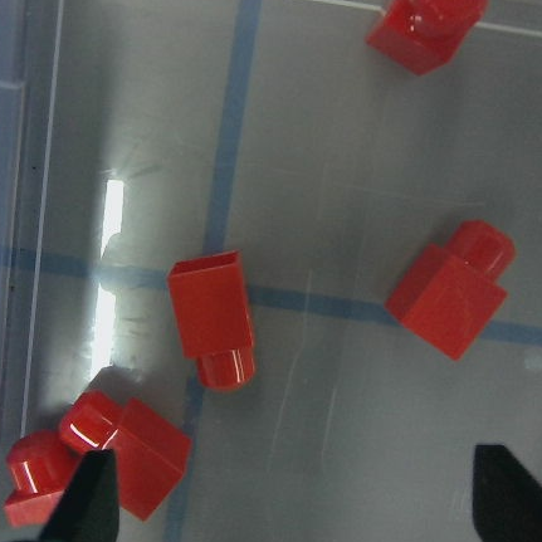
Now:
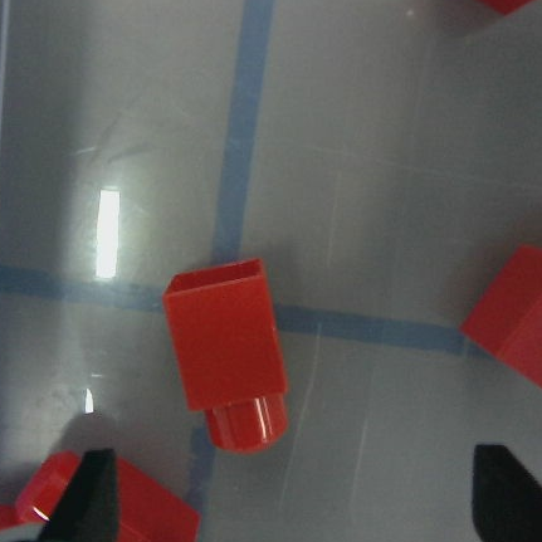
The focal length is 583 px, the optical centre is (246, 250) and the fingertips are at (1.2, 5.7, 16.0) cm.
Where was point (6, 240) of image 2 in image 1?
[52, 235]
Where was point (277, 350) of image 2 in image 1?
[247, 316]
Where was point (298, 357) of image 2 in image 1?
[267, 324]
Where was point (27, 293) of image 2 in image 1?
[67, 274]
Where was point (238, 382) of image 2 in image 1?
[219, 339]
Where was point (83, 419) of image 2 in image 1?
[107, 368]
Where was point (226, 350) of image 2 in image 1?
[211, 316]
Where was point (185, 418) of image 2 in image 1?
[182, 368]
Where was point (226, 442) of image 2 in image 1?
[210, 381]
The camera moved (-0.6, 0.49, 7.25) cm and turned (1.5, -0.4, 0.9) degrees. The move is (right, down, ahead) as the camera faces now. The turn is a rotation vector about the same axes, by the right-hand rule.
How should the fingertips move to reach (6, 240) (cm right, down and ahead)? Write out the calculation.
Same point in image 1: (52, 235)
Lens distortion: small
Without the rotation = (52, 235) rotated by (-1.5, 0.4, -0.9) degrees = (56, 253)
Parallax in x = 56 - 6 = 50 px
Pixels from centre = 56 - 246 = -190 px
Depth = (focal length × move right - pixels from centre × move ahead) / parallax = (583 × (-0.6) - (-190) × 7.25) / 50 = (-349.8 - (-1377.5)) / 50 = 1027.7 / 50 = 20.6 cm
Right of the camera = (x - centre x) × depth / focal length = (6 - 246) × 20.6 / 583 = -8.5 cm
Down from the camera = (y - centre y) × depth / focal length = (240 - 250) × 20.6 / 583 = -0.4 cm
From the fingertips = (right, down, depth) - fingertips = (-8.5, -0.4, 20.6) - (1.2, 5.7, 16.0) = (-9.7, -6.1, 4.6) cm
Is that point where the fingertips would close? no
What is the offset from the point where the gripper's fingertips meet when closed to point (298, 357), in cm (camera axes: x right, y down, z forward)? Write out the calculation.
Same point in image 1: (267, 324)
Lens distortion: small
Without the rotation = (267, 324) rotated by (-1.5, 0.4, -0.9) degrees = (272, 339)
Parallax in x = 272 - 298 = -26 px
Pixels from centre = 272 - 246 = 26 px
Depth = (focal length × move right - pixels from centre × move ahead) / parallax = (583 × (-0.6) - 26 × 7.25) / (-26) = (-349.8 - 188.5) / (-26) = -538.3 / (-26) = 20.7 cm
Right of the camera = (x - centre x) × depth / focal length = (298 - 246) × 20.7 / 583 = 1.8 cm
Down from the camera = (y - centre y) × depth / focal length = (357 - 250) × 20.7 / 583 = 3.8 cm
From the fingertips = (right, down, depth) - fingertips = (1.8, 3.8, 20.7) - (1.2, 5.7, 16.0) = (0.6, -1.9, 4.7) cm
Is that point where the fingertips would close? no
